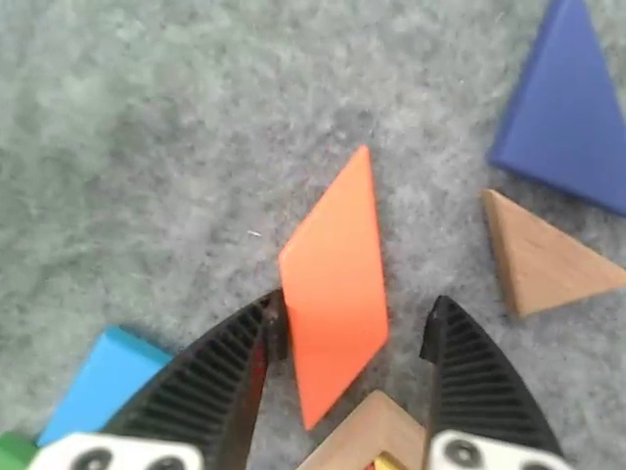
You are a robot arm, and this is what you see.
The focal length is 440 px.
the dark blue triangle @ (567, 117) depth value:
12cm
the point at (584, 36) range from camera:
12cm
the point at (14, 98) to the dark blue triangle @ (567, 117) straight line:
15cm
the orange parallelogram @ (333, 290) observed depth:
12cm
the wooden triangle @ (539, 259) depth estimate:
12cm
